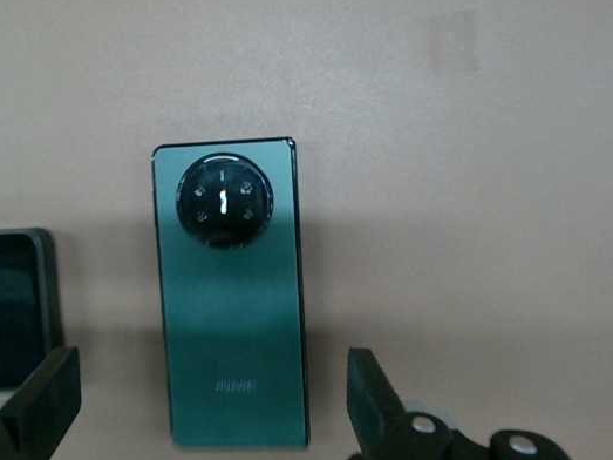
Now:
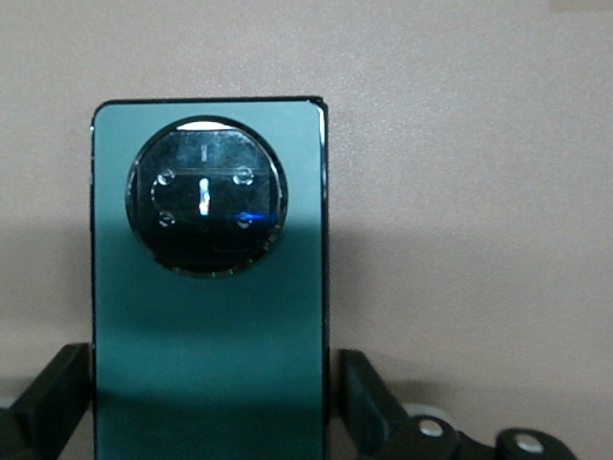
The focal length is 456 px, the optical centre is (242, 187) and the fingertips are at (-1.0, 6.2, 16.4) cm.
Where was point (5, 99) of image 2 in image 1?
[94, 144]
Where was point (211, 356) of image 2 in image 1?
[232, 298]
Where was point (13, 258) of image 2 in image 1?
[105, 244]
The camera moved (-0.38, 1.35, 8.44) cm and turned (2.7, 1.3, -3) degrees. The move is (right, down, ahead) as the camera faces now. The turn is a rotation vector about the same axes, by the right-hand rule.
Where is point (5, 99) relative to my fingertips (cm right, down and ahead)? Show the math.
In image 1: (94, 144)
Lens distortion: small
Without the rotation = (94, 144) rotated by (-2.7, -1.3, 3) degrees = (85, 157)
Parallax in x = 85 − 5 = 80 px
Pixels from centre = 85 − 242 = -157 px
Depth = (focal length × move right − pixels from centre × move ahead) ÷ parallax = (456 × (-0.38) − (-157) × 8.44) ÷ 80 = (-173.28 − (-1325.08)) ÷ 80 = 1151.8 ÷ 80 = 14.4 cm
Right of the camera = (x − centre x) × depth ÷ focal length = (5 − 242) × 14.4 ÷ 456 = -7.5 cm
Down from the camera = (y − centre y) × depth ÷ focal length = (99 − 187) × 14.4 ÷ 456 = -2.8 cm
From the fingertips = (right, down, depth) − fingertips = (-7.5, -2.8, 14.4) − (-1.0, 6.2, 16.4) = (-6.5, -9.0, -2.0) cm
Between the fingers? no
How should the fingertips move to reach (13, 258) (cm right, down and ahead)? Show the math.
In image 1: (105, 244)
Lens distortion: small
Without the rotation = (105, 244) rotated by (-2.7, -1.3, 3) degrees = (89, 259)
Parallax in x = 89 − 13 = 76 px
Pixels from centre = 89 − 242 = -153 px
Depth = (focal length × move right − pixels from centre × move ahead) ÷ parallax = (456 × (-0.38) − (-153) × 8.44) ÷ 76 = (-173.28 − (-1291.32)) ÷ 76 = 1118.04 ÷ 76 = 14.7 cm
Right of the camera = (x − centre x) × depth ÷ focal length = (13 − 242) × 14.7 ÷ 456 = -7.4 cm
Down from the camera = (y − centre y) × depth ÷ focal length = (258 − 187) × 14.7 ÷ 456 = 2.3 cm
From the fingertips = (right, down, depth) − fingertips = (-7.4, 2.3, 14.7) − (-1.0, 6.2, 16.4) = (-6.4, -3.9, -1.7) cm
Between the fingers? no
